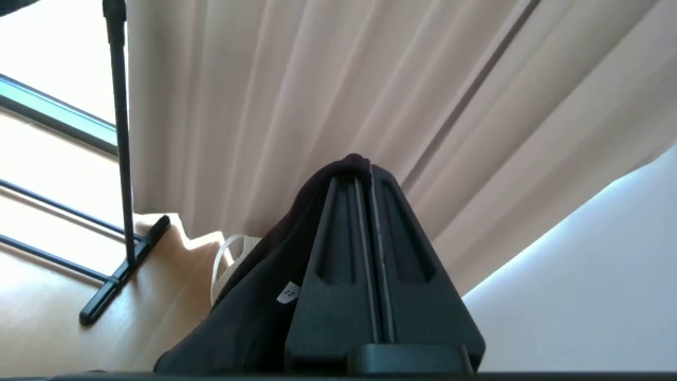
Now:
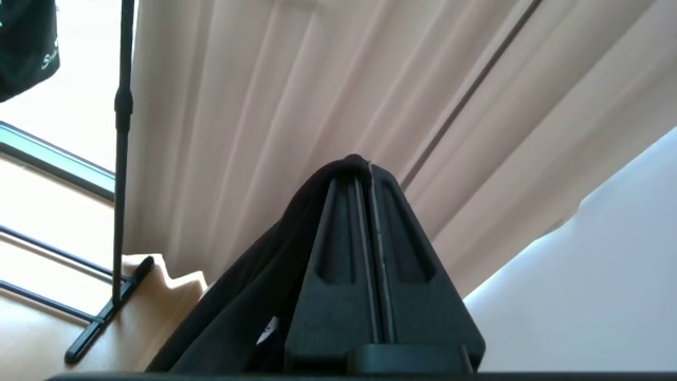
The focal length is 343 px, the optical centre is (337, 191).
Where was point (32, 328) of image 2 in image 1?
[44, 288]
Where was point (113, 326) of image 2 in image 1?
[130, 287]
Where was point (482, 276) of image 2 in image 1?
[544, 226]
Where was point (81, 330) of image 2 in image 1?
[96, 290]
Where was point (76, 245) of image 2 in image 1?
[87, 203]
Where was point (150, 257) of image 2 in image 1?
[166, 217]
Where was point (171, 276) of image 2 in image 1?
[189, 237]
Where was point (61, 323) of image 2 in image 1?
[74, 283]
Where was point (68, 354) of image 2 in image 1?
[82, 314]
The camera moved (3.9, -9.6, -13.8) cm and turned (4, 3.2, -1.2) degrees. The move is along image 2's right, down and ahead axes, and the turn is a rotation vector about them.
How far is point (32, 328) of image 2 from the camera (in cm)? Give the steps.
Same point in image 1: (44, 288)
Lens distortion: too large to triangulate
Estimated depth ≈ 100.7 cm
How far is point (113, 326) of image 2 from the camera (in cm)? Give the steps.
Same point in image 1: (130, 287)
Lens distortion: small
Without the rotation = (130, 287) rotated by (-4, -3.2, 1.2) degrees = (95, 313)
Disparity in x = 95 − 113 = -18 px
Pixels from centre = 95 − 337 = -242 px
Depth = (focal length × move right − pixels from centre × move ahead) / disparity = (343 × 3.9 − (-242) × (-13.8)) / (-18) = (1337.7 − 3339.6) / (-18) = -2001.9 / (-18) = 111.2 cm
